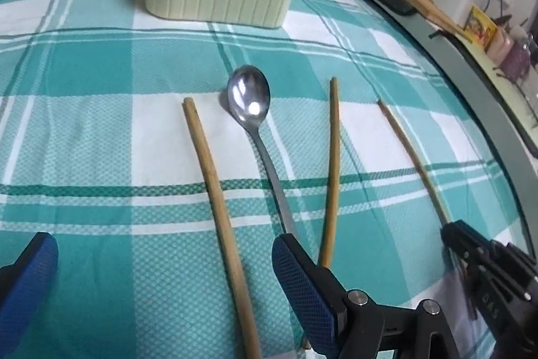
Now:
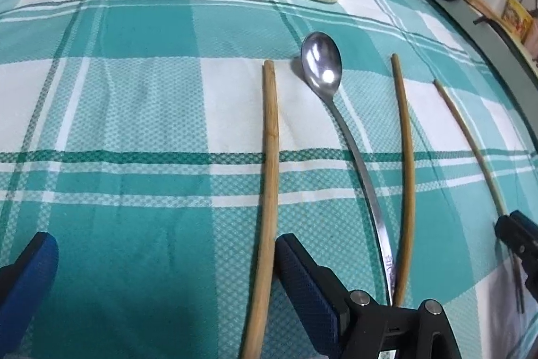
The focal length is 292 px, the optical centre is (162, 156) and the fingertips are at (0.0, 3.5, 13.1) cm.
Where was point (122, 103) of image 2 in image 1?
[59, 141]
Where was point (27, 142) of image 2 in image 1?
out of view
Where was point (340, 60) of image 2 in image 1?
[268, 91]
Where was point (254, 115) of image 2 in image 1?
[177, 149]
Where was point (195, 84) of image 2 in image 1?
[125, 121]
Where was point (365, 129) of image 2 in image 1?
[290, 157]
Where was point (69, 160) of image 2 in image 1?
[14, 193]
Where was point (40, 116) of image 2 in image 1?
out of view
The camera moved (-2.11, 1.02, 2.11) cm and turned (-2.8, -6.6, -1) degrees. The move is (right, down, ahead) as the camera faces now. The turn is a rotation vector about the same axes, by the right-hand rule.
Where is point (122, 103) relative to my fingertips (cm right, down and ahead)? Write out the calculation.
Match in image 1: (59, 141)
Lens distortion: too large to triangulate
Estimated depth ≈ 16.0 cm
Right of the camera = (x - centre x) * depth / focal length = (122 - 162) * 16.0 / 292 = -2.2 cm
Down from the camera = (y - centre y) * depth / focal length = (103 - 156) * 16.0 / 292 = -2.9 cm
From the fingertips = (right, down, depth) - fingertips = (-2.2, -2.9, 16.0) - (0.0, 3.5, 13.1) = (-2.2, -6.4, 2.9) cm
Would the fingertips close on that exact spot? no
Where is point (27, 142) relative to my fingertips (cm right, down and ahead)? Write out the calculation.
Match in image 1: out of view, so can't triangulate
Estimated depth ≈ 14.6 cm
Right of the camera ≈ -7.3 cm
Down from the camera ≈ -0.8 cm
From the fingertips = (right, down, depth) - fingertips = (-7.3, -0.8, 14.6) - (0.0, 3.5, 13.1) = (-7.3, -4.3, 1.5) cm
Would the fingertips close on that exact spot? no
